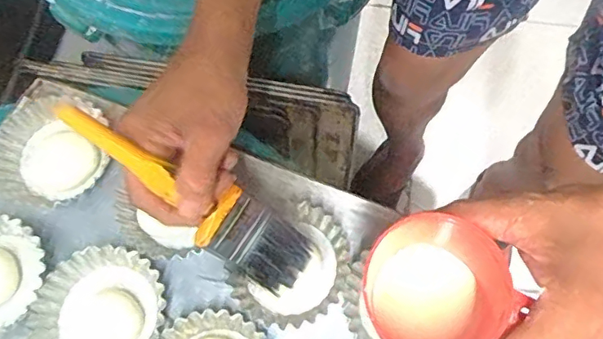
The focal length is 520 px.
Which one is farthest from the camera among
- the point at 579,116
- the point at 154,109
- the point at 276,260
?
the point at 579,116

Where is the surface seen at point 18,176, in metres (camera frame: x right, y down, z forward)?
(-0.246, 0.005, 0.473)

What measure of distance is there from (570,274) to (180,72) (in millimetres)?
250

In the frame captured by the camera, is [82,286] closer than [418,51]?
Yes

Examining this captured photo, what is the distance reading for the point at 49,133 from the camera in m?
0.48

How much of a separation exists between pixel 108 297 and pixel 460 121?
3.037 feet

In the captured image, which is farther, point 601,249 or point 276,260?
point 276,260

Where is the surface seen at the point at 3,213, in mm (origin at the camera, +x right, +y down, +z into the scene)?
(-246, 35, 452)

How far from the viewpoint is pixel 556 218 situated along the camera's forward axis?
9.91 inches

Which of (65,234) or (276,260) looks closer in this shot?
(276,260)

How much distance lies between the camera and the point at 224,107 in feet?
1.12

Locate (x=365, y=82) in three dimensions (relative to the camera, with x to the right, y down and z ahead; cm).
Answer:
(13.4, -18.0, 105.2)

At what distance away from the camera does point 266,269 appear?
1.332 feet

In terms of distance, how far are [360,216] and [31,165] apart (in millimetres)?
289

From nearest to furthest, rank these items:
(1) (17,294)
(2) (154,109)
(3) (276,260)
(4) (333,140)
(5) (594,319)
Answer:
(5) (594,319)
(2) (154,109)
(3) (276,260)
(1) (17,294)
(4) (333,140)

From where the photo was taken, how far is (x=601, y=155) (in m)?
0.50

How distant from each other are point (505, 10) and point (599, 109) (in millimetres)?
133

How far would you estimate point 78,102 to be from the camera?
47.7cm

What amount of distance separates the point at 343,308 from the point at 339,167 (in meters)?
0.32

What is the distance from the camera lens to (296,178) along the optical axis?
0.47 meters

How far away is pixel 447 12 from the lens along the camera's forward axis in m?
0.50

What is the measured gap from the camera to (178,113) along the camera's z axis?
1.086ft

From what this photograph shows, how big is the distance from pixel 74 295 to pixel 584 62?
0.51 metres
